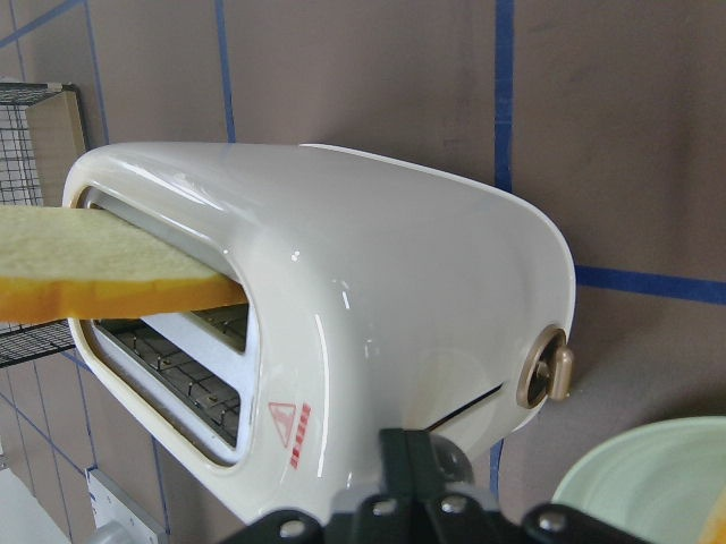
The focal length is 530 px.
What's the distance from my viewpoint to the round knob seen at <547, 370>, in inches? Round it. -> ~9 inches.
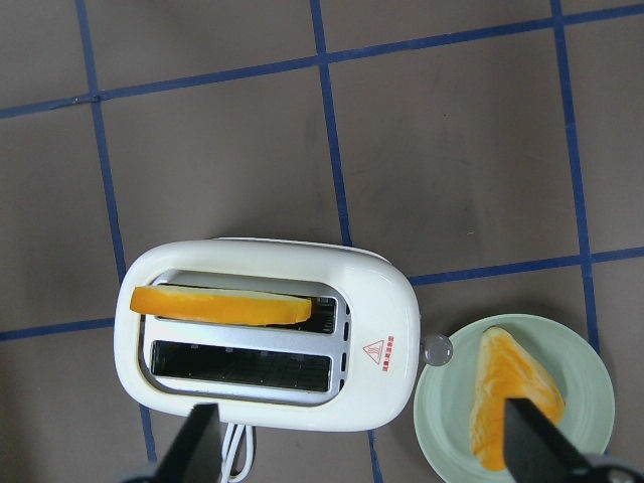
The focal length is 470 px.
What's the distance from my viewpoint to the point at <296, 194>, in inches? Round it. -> ~19 inches.
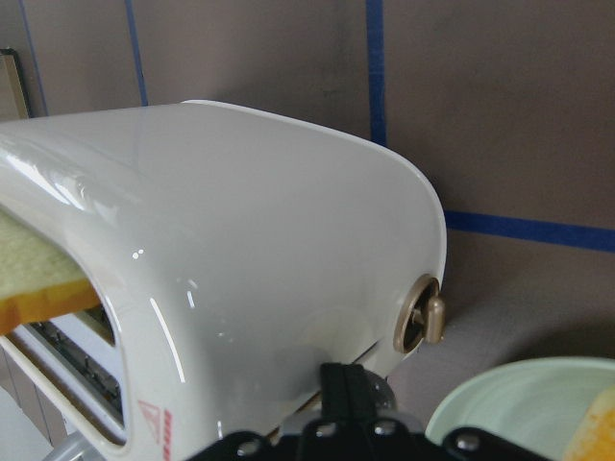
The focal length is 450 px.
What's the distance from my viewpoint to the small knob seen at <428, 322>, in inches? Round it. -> ~8 inches.
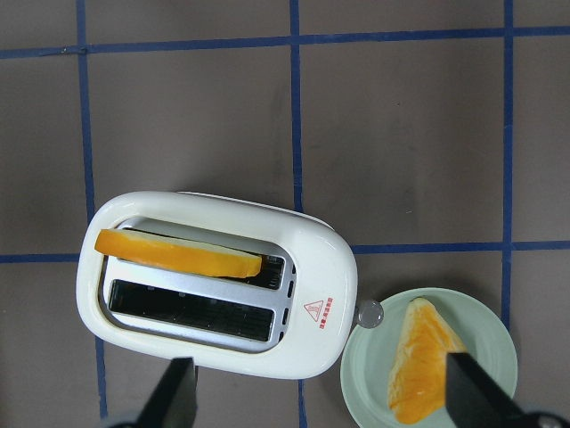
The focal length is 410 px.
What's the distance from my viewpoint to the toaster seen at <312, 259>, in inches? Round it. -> ~13 inches.
